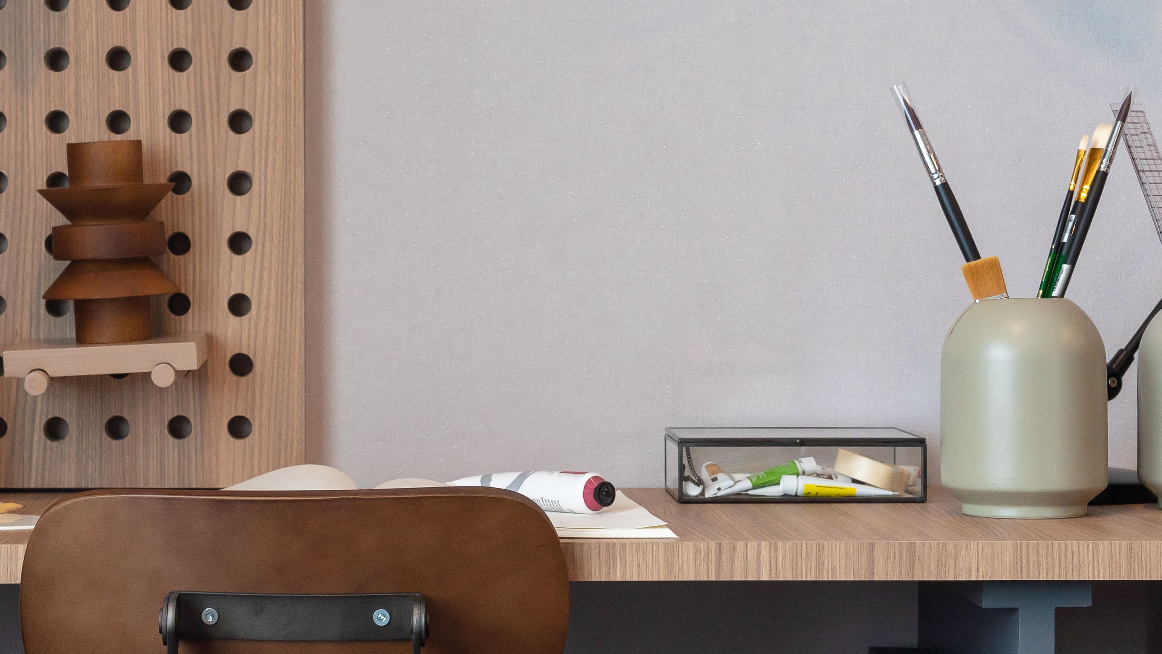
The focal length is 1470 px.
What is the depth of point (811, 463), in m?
1.401
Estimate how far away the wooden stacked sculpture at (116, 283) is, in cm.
143.8
